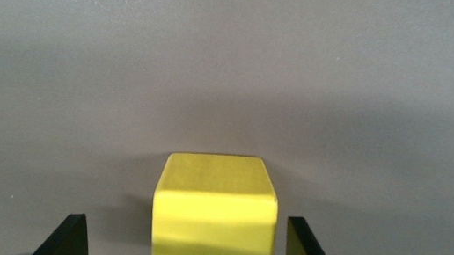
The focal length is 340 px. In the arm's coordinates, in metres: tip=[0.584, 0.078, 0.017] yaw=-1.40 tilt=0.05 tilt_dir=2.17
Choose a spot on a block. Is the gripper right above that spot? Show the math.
Block: at (212, 242)
Spot straight below the gripper: (190, 225)
Gap right in the picture ≈ 0.012 m
Gap up in the picture ≈ 0.007 m, ignoring height (the point only appears below the landing spot because of the viewpoint)
Picture right, in the arm's axes = (cos(yaw), sin(yaw)) = (cos(-1.40), sin(-1.40)) = (0.170, -0.985)
Picture up, in the arm's axes = (-sin(yaw), cos(yaw)) = (0.985, 0.170)
Move = gap right × picture right + gap up × picture up = 0.012 × (0.170, -0.985) + 0.007 × (0.985, 0.170) = (0.009, -0.011) m
Target = tip + move = (0.584, 0.078) + (0.009, -0.011) = (0.593, 0.067) m
Distance to move = √(0.009² + (-0.011)²) = 0.014 m
Lined up (within 0.02 m)? 0.014 < 0.02, so yes
